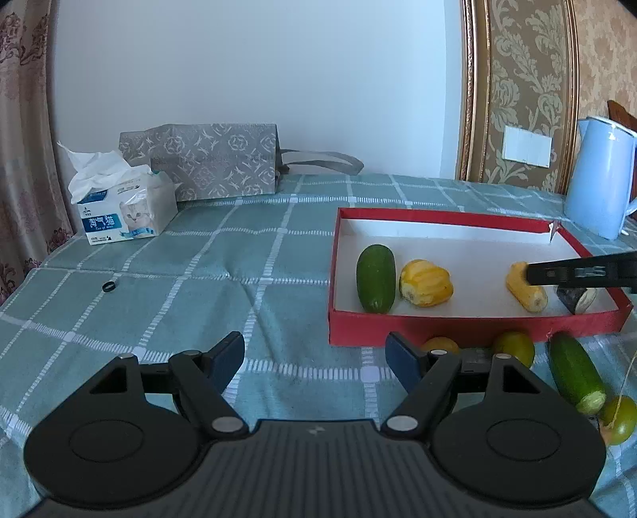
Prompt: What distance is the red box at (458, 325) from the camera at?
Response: It's 0.184 meters away.

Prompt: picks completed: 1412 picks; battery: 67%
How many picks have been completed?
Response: 1412 picks

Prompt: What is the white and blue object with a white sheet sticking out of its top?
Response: It is a pack of tissues.

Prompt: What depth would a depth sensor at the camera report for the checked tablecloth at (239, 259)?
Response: That's 0.312 meters.

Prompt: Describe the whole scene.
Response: A table covered with a checked blue-green cloth holds a shallow red box with a white inside and several vegetables in and around it. A tissue pack and a grey patterned bag lie on the left, and a light blue jug stands on the right. Black gripper parts fill the bottom of the view, with a pale wall and a curtain behind the table.

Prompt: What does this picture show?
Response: It shows black gripper parts in front of a cloth-covered table with vegetables, a red box, a tissue pack, a patterned bag and a blue jug.

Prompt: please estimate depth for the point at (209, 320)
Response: It's about 0.231 meters away.

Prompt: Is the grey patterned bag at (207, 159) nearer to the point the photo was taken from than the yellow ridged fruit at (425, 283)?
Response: nope

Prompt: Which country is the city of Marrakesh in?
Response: Morocco

